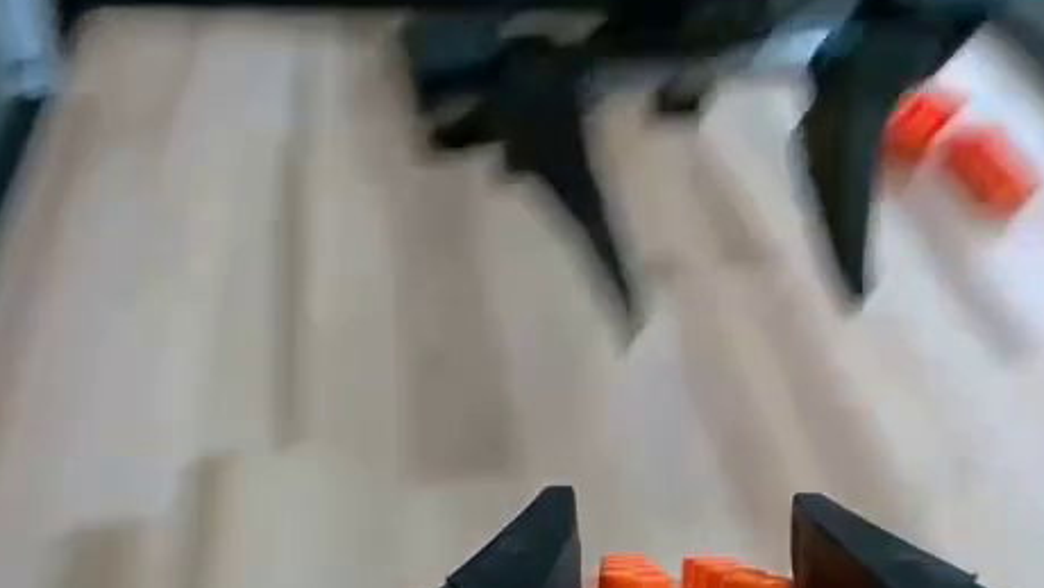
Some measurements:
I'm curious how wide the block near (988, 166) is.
About 4.4 cm.
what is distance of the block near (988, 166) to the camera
48.4 cm from the camera.
